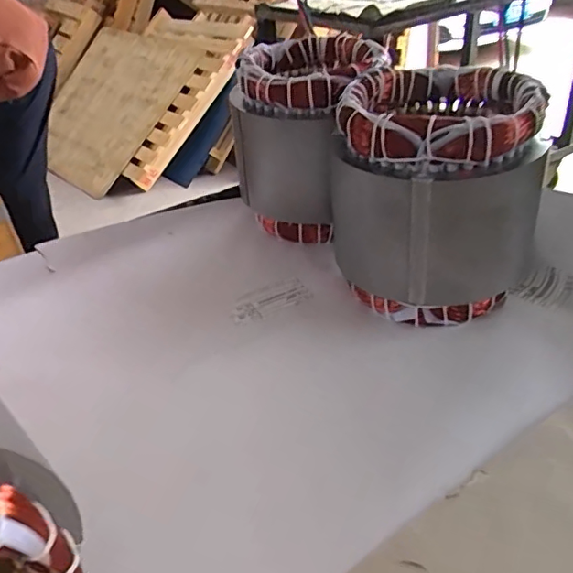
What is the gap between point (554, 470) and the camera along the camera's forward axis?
315 mm

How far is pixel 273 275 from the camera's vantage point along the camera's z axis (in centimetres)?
52.0

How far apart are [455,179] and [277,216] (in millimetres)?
218

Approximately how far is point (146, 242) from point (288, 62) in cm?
23.8

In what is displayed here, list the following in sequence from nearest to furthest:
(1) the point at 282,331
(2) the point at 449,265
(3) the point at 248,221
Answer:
(2) the point at 449,265, (1) the point at 282,331, (3) the point at 248,221

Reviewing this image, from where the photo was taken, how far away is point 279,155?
0.504m

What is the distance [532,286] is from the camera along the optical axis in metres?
0.468

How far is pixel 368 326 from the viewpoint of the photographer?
1.478 feet

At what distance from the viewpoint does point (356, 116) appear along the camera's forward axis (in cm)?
38.4

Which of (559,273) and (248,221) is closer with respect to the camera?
(559,273)

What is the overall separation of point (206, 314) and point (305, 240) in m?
0.138

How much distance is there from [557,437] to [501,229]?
154 mm

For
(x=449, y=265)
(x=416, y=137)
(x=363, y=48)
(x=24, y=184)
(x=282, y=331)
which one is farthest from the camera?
(x=24, y=184)

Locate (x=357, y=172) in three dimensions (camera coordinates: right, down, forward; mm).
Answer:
(49, -79, 386)

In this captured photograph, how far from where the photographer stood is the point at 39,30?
67.18 inches

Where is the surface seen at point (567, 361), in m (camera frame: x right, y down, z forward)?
(0.194, 0.051, 0.383)

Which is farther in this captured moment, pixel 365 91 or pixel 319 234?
pixel 319 234

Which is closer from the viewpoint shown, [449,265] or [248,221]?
[449,265]

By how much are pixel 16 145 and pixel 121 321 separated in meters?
1.506

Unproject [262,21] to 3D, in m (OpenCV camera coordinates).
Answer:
(-0.084, -0.915, 1.914)

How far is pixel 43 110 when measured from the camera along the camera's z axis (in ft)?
5.474

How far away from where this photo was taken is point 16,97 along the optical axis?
63.85 inches

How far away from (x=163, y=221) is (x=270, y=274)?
15.0cm
